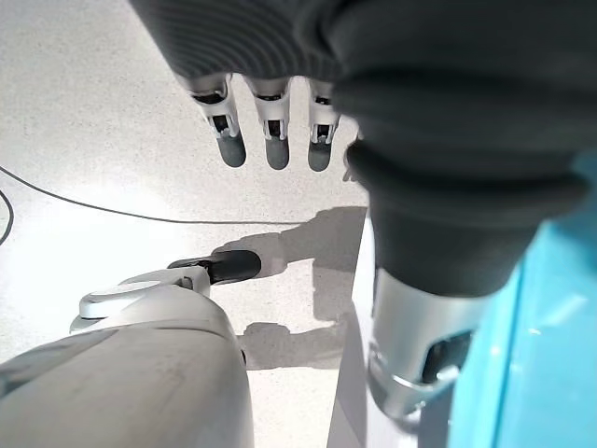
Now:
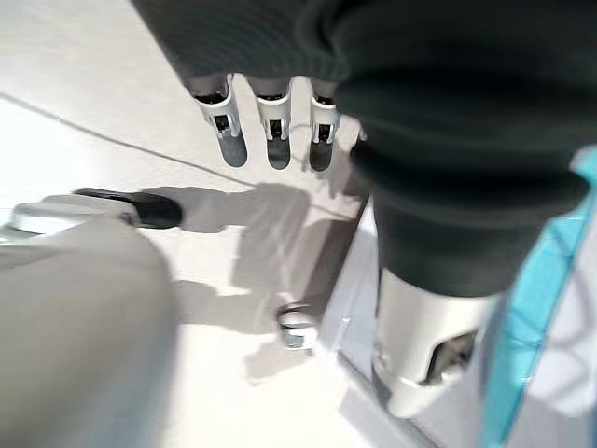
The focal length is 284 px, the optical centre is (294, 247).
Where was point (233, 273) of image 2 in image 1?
[314, 307]
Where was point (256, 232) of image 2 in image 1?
[325, 261]
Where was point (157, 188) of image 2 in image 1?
[232, 242]
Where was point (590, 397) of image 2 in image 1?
out of view
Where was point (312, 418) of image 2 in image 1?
out of view
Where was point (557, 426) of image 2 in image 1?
out of view
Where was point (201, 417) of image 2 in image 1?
out of view
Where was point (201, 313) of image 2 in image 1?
[292, 352]
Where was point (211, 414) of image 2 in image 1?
out of view
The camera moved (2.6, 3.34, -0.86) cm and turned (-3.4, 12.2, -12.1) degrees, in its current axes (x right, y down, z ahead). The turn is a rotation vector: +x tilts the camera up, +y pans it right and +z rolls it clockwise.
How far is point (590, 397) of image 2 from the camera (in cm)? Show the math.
Match in image 1: out of view, so can't triangulate
Depth ≈ 27.8 cm
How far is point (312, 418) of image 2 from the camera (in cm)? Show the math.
Match in image 1: out of view, so can't triangulate
Depth ≈ 90.7 cm
